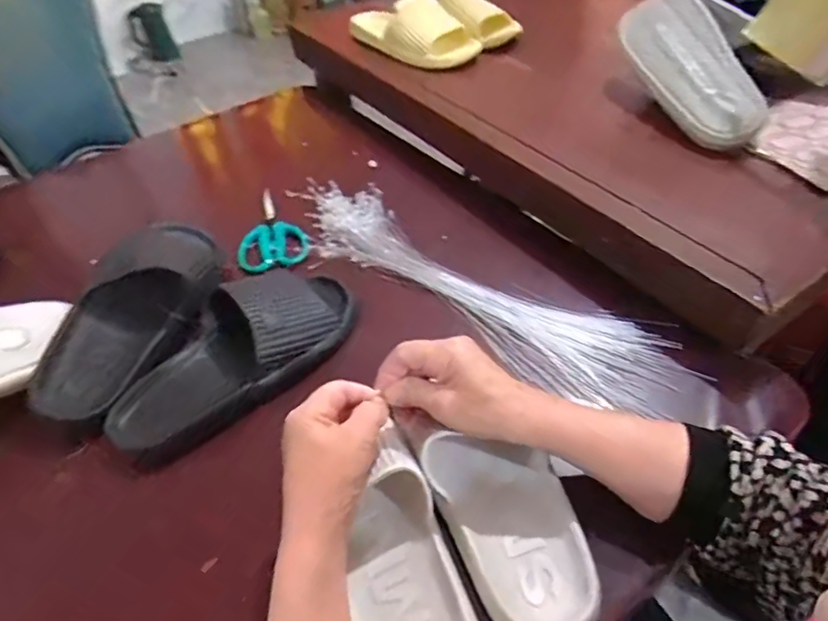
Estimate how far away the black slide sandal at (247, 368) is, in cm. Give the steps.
Edge pixels: (120, 452), (329, 278)
True size across the line of sight ≈ 26.7 cm
Apparent size = √((329 − 120)² + (452 − 278)²) = 272 px
Focal length ≈ 540 px
Distance = focal length × true size / apparent size = 540 × 26.7 / 272 = 53.0 cm
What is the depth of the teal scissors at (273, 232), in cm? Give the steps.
Edge pixels: (271, 195), (238, 266)
True size across the line of sight ≈ 10.0 cm
Apparent size = √((271 − 238)² + (266 − 195)²) = 78 px
Distance = focal length × true size / apparent size = 540 × 10.0 / 78 = 69.2 cm
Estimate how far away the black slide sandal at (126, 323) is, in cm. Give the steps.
Edge pixels: (184, 225), (64, 422)
True size across the line of sight ≈ 23.9 cm
Apparent size = √((184 − 64)² + (422 − 225)²) = 231 px
Distance = focal length × true size / apparent size = 540 × 23.9 / 231 = 55.9 cm
